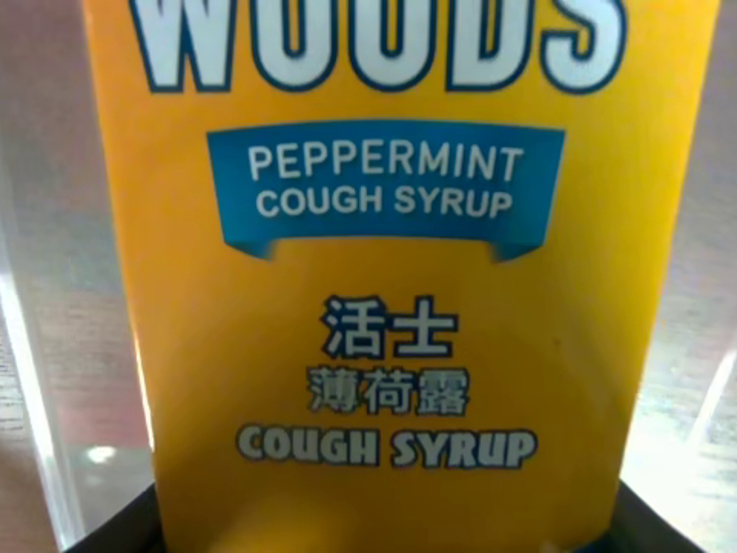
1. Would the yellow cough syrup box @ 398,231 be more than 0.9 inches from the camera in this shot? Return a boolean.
True
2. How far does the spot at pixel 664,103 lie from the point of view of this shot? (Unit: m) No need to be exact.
0.05
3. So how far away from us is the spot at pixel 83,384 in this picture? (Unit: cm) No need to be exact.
20
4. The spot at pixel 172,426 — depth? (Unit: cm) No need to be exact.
6
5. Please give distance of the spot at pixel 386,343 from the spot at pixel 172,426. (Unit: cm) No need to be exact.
3
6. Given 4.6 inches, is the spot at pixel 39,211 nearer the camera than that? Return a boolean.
False
